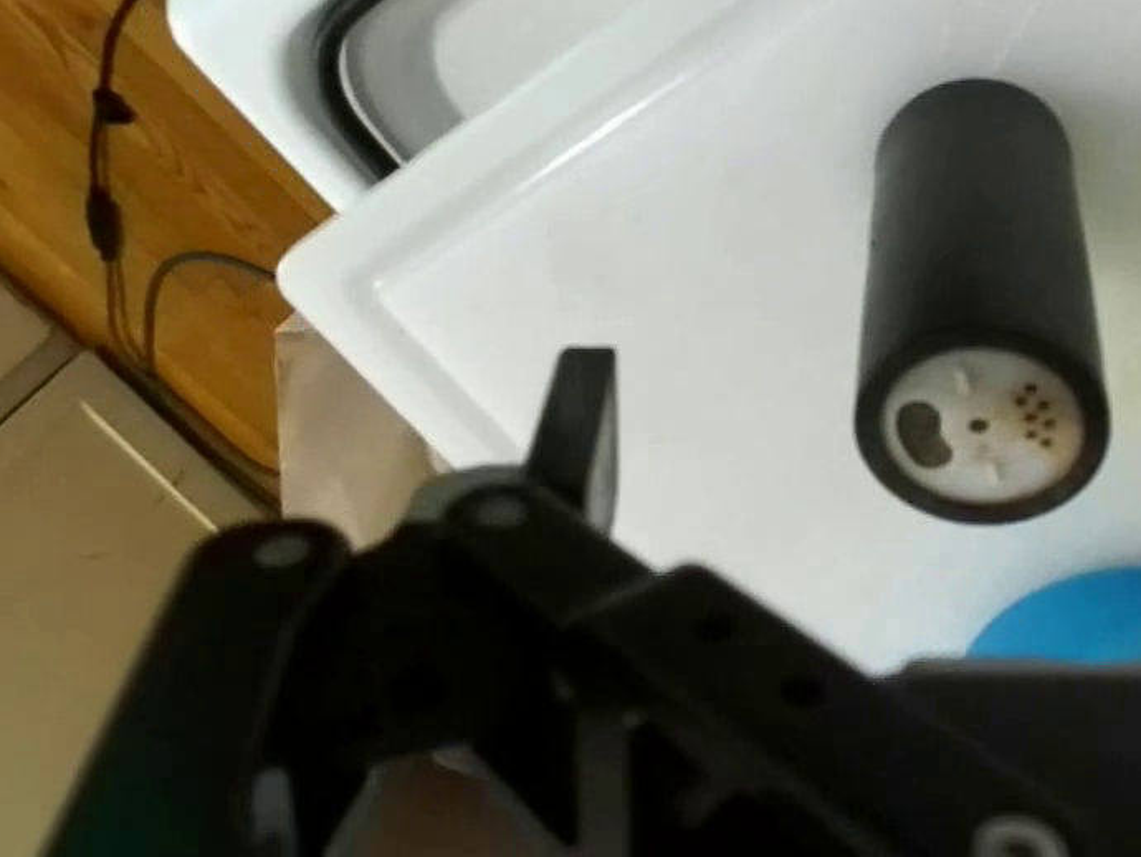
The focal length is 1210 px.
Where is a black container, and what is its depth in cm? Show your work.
Pixel: (984, 421)
Edges: (865, 301), (1093, 301)
Apparent span = 1093 − 865 = 228 px
Actual span ≈ 3.6 cm
Depth = focal length × actual span / apparent span = 1210 × 3.6 / 228 = 19.1 cm
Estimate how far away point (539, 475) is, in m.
0.124
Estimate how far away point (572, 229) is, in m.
0.288
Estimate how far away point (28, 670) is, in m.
1.393
